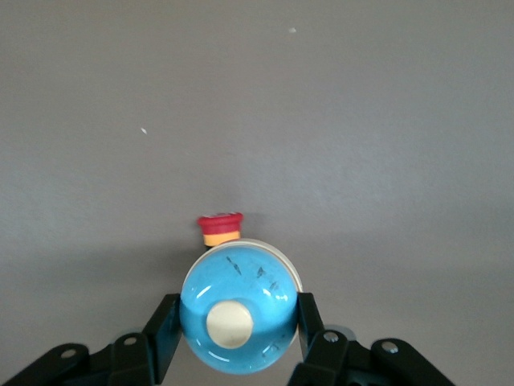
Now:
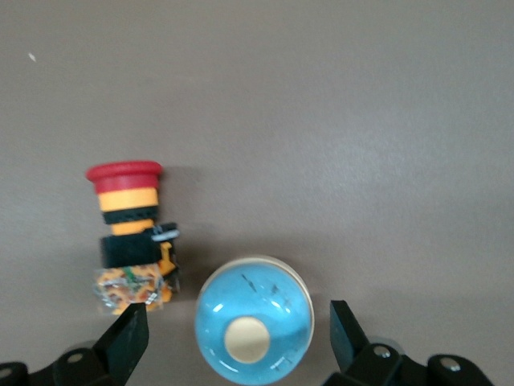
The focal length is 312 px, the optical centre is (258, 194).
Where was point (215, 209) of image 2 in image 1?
[272, 242]
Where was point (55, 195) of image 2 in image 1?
[160, 229]
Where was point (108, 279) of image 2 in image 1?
hidden
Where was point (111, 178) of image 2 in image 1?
[215, 226]
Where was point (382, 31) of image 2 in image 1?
[384, 129]
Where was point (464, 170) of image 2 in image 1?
[432, 222]
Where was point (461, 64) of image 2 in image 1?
[432, 154]
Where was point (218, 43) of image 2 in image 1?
[276, 129]
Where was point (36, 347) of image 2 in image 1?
hidden
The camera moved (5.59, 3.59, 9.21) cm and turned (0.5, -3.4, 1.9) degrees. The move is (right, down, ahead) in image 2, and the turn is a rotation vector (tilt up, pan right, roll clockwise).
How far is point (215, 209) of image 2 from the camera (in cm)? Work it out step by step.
Same point in image 1: (272, 242)
Lens distortion: small
Without the rotation = (272, 242) rotated by (-0.5, 3.4, -1.9) degrees = (292, 244)
Parallax in x = 292 − 215 = 77 px
Pixels from centre = 292 − 258 = 34 px
Depth = (focal length × move right − pixels from centre × move ahead) / parallax = (312 × 5.59 − 34 × 9.21) / 77 = (1744.08 − 313.14) / 77 = 1430.94 / 77 = 18.6 cm
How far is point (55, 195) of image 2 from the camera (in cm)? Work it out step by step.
Same point in image 1: (160, 229)
Lens distortion: small
Without the rotation = (160, 229) rotated by (-0.5, 3.4, -1.9) degrees = (181, 234)
Parallax in x = 181 − 55 = 126 px
Pixels from centre = 181 − 258 = -77 px
Depth = (focal length × move right − pixels from centre × move ahead) / parallax = (312 × 5.59 − (-77) × 9.21) / 126 = (1744.08 − (-709.17)) / 126 = 2453.25 / 126 = 19.5 cm
